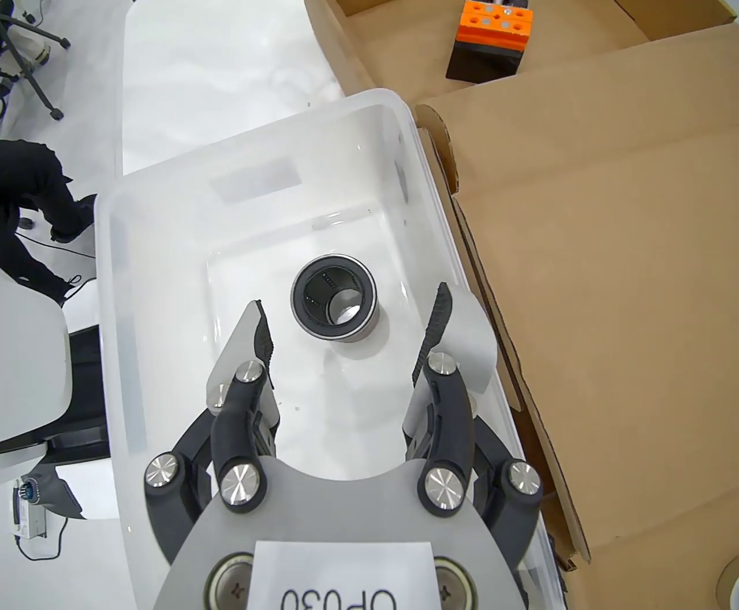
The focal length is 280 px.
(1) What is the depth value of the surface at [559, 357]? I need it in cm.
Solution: 14.9 centimetres
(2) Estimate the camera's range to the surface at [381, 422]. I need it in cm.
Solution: 21.4 centimetres
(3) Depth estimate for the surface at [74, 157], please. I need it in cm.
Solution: 124.1 centimetres
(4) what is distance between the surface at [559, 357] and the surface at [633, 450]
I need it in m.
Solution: 0.060 metres
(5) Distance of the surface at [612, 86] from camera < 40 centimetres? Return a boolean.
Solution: true
